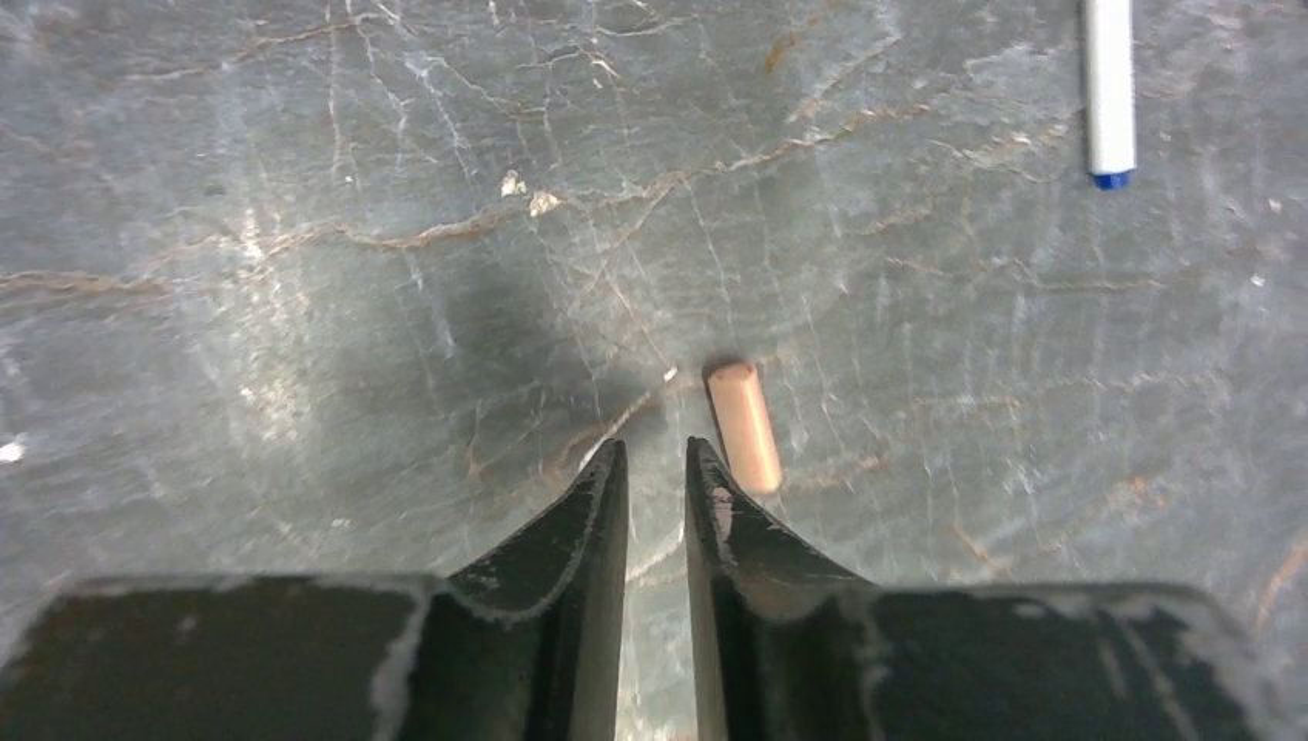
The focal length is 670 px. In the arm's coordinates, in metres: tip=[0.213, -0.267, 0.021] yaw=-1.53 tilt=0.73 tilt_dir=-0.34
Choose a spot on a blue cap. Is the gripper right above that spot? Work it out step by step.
Blue cap: pixel (1109, 181)
Spot straight below the gripper: (637, 437)
Gap right in the picture ≈ 0.133 m
Gap up in the picture ≈ 0.062 m
Picture right, in the arm's axes = (cos(yaw), sin(yaw)) = (cos(-1.53), sin(-1.53)) = (0.041, -0.999)
Picture up, in the arm's axes = (-sin(yaw), cos(yaw)) = (0.999, 0.041)
Move = gap right × picture right + gap up × picture up = 0.133 × (0.041, -0.999) + 0.062 × (0.999, 0.041) = (0.067, -0.130) m
New position = tip + move = (0.213, -0.267) + (0.067, -0.130) = (0.280, -0.397) m
Distance to move = √(0.067² + (-0.130)²) = 0.146 m
Lined up (within 0.02 m)? 0.146 ≥ 0.02, so no
